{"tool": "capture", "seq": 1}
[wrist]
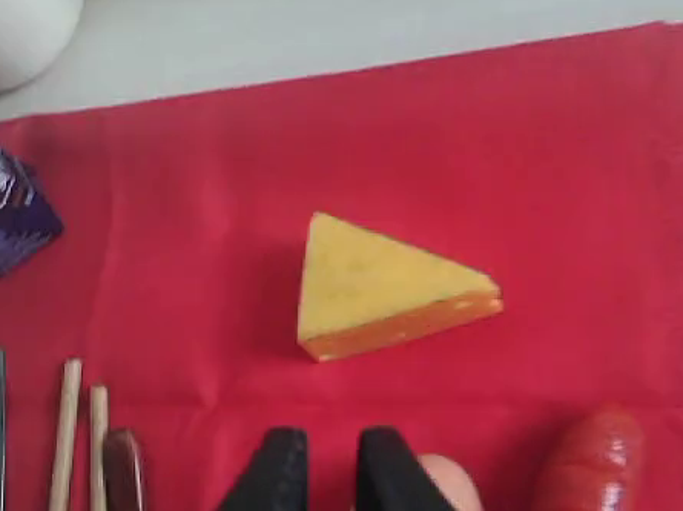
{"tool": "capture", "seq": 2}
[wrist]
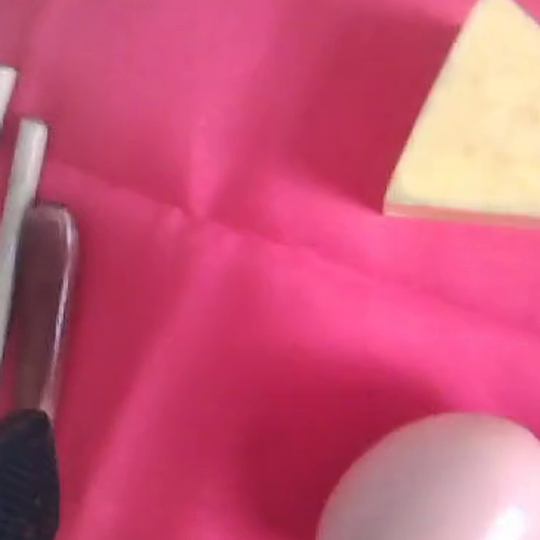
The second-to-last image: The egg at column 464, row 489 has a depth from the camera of 235 mm.
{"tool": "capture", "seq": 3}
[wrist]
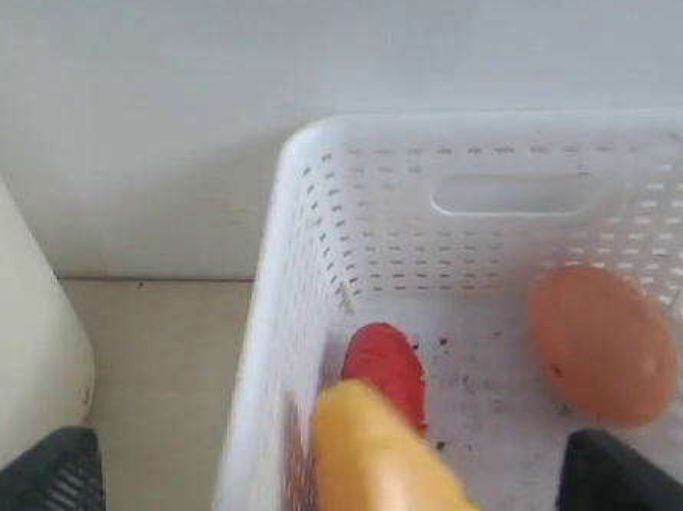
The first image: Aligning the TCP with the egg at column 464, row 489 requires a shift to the right.
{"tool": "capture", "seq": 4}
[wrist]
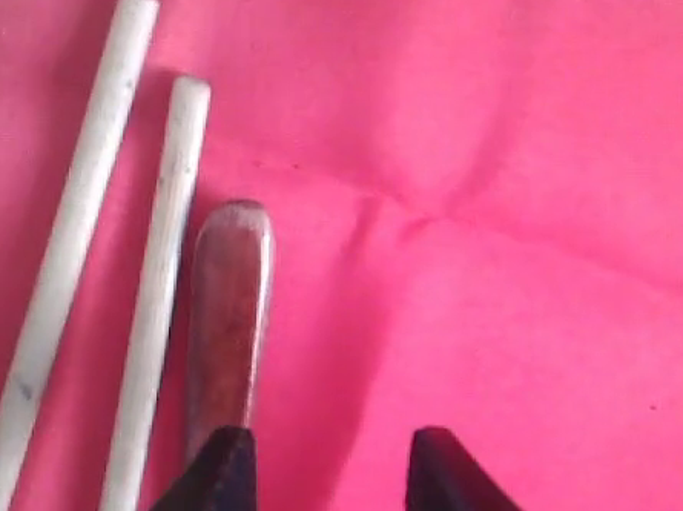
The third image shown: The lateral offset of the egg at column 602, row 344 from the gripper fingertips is 86 mm to the right.
